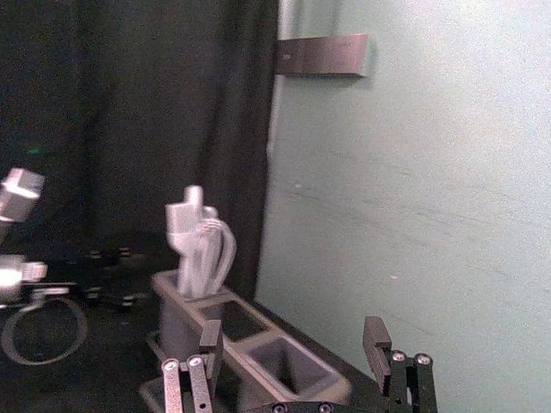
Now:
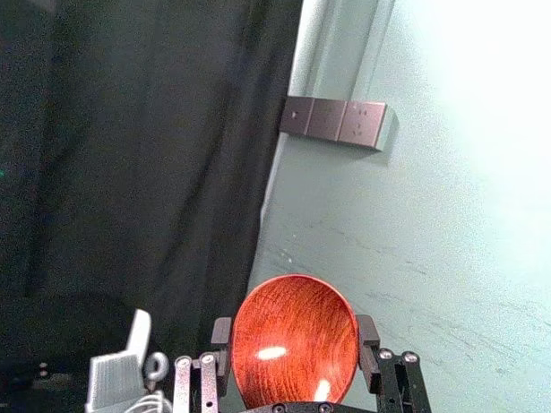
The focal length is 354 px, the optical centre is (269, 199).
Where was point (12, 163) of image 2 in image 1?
[60, 125]
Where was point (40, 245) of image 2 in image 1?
[91, 193]
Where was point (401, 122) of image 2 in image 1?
[380, 47]
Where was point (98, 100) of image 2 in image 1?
[118, 64]
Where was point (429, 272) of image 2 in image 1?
[412, 172]
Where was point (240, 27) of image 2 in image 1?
out of view
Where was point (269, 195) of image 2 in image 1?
[273, 133]
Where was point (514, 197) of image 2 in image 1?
[475, 97]
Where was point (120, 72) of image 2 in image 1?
[132, 37]
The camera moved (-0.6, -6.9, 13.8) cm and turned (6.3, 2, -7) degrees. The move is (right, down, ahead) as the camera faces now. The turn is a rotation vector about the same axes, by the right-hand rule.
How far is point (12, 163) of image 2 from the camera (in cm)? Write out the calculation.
In image 1: (60, 125)
Lens distortion: small
Corrected for the turn = (60, 125) rotated by (-6.3, -2, 7) degrees = (56, 138)
Disparity in x = 56 - 12 = 44 px
Pixels from centre = 56 - 269 = -213 px
Depth = (focal length * move right - pixels from centre * move ahead) / disparity = (354 * (-0.6) - (-213) * 13.8) / 44 = (-212.4 - (-2939.4)) / 44 = 2727 / 44 = 62.0 cm
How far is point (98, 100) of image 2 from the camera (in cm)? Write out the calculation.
In image 1: (118, 64)
Lens distortion: small
Corrected for the turn = (118, 64) rotated by (-6.3, -2, 7) degrees = (124, 88)
Disparity in x = 124 - 98 = 26 px
Pixels from centre = 124 - 269 = -145 px
Depth = (focal length * move right - pixels from centre * move ahead) / disparity = (354 * (-0.6) - (-145) * 13.8) / 26 = (-212.4 - (-2001)) / 26 = 1788.6 / 26 = 68.8 cm
